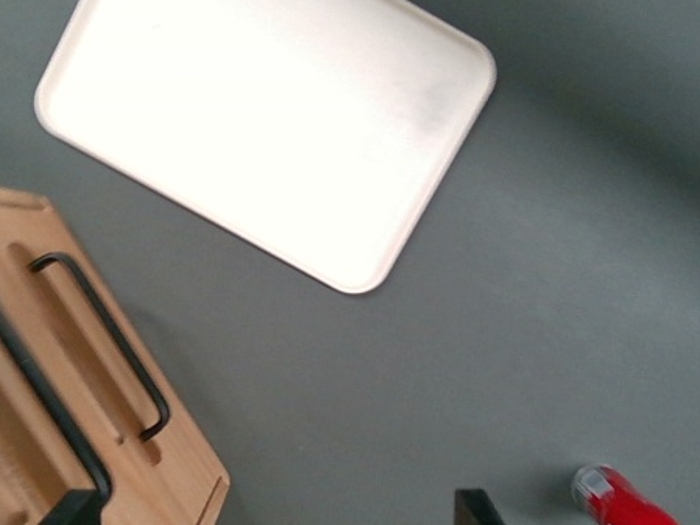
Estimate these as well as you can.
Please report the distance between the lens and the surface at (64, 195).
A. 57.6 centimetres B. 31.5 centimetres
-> A
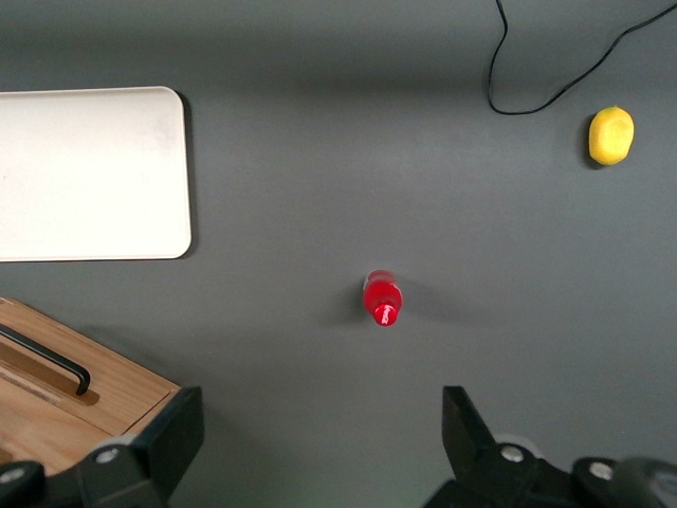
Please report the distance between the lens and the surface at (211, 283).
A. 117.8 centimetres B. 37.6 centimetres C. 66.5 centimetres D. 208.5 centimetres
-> C
